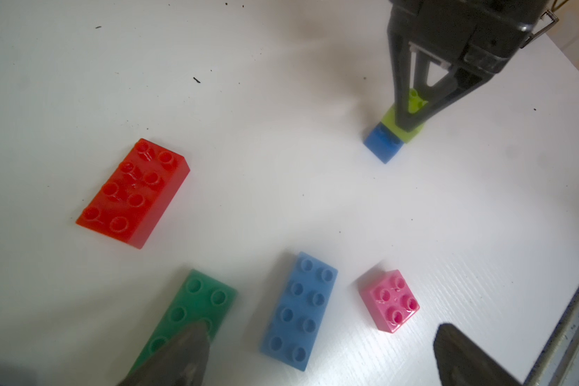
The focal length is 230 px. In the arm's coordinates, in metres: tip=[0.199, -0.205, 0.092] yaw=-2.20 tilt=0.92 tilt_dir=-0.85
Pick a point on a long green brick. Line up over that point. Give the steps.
Long green brick: pixel (197, 305)
Where the gripper would land: (293, 327)
Gap right in the picture ≈ -0.059 m
Gap up in the picture ≈ 0.011 m
Picture right, in the arm's axes = (cos(yaw), sin(yaw)) = (cos(-2.20), sin(-2.20)) = (-0.589, -0.808)
Picture up, in the arm's axes = (-sin(yaw), cos(yaw)) = (0.808, -0.589)
Move = gap right × picture right + gap up × picture up = -0.059 × (-0.589, -0.808) + 0.011 × (0.808, -0.589) = (0.044, 0.041) m
Target = tip + move = (0.199, -0.205) + (0.044, 0.041) = (0.243, -0.164) m
Distance to move = √(0.044² + 0.041²) = 0.060 m
Lined up before moving (within 0.02 m)? 0.060 ≥ 0.02, so no
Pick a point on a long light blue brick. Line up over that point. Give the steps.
Long light blue brick: pixel (301, 309)
Where the gripper would land: (293, 327)
Gap right in the picture ≈ 0.004 m
Gap up in the picture ≈ 0.010 m
Picture right, in the arm's axes = (cos(yaw), sin(yaw)) = (cos(-2.20), sin(-2.20)) = (-0.589, -0.808)
Picture up, in the arm's axes = (-sin(yaw), cos(yaw)) = (0.808, -0.589)
Move = gap right × picture right + gap up × picture up = 0.004 × (-0.589, -0.808) + 0.010 × (0.808, -0.589) = (0.006, -0.009) m
Target = tip + move = (0.199, -0.205) + (0.006, -0.009) = (0.205, -0.214) m
Distance to move = √(0.006² + (-0.009)²) = 0.011 m
Lined up before moving (within 0.02 m)? 0.011 < 0.02, so yes
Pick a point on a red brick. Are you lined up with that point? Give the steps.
Red brick: pixel (132, 191)
Where the gripper would land: (293, 327)
Gap right in the picture ≈ -0.111 m
Gap up in the picture ≈ 0.075 m
Picture right, in the arm's axes = (cos(yaw), sin(yaw)) = (cos(-2.20), sin(-2.20)) = (-0.589, -0.808)
Picture up, in the arm's axes = (-sin(yaw), cos(yaw)) = (0.808, -0.589)
Move = gap right × picture right + gap up × picture up = -0.111 × (-0.589, -0.808) + 0.075 × (0.808, -0.589) = (0.126, 0.046) m
Target = tip + move = (0.199, -0.205) + (0.126, 0.046) = (0.325, -0.159) m
Distance to move = √(0.126² + 0.046²) = 0.134 m
Lined up (within 0.02 m)? 0.134 ≥ 0.02, so no
